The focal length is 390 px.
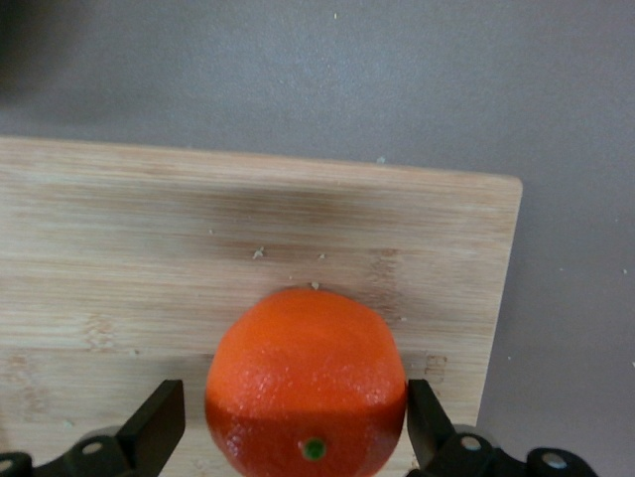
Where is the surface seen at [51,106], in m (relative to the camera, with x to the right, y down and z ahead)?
(-0.113, -0.057, 0.160)

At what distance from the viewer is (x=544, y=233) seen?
0.183m

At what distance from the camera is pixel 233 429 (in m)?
0.123

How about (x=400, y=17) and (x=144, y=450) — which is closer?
(x=144, y=450)

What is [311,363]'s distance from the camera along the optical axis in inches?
4.86

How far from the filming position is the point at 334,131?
0.167 metres

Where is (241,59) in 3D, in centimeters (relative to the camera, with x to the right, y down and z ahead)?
(-3.3, -7.6, 15.9)

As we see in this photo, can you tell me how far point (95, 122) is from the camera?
162mm

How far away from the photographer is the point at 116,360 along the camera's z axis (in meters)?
0.173

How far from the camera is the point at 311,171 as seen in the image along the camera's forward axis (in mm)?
160

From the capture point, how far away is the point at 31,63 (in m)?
0.156

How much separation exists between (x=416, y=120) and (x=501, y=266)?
75mm

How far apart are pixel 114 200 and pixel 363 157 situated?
0.106 meters

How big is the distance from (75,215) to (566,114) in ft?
0.708

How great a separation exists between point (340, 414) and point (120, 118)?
14.6 cm

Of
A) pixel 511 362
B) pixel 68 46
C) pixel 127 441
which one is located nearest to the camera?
pixel 127 441

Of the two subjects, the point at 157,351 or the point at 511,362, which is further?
the point at 511,362
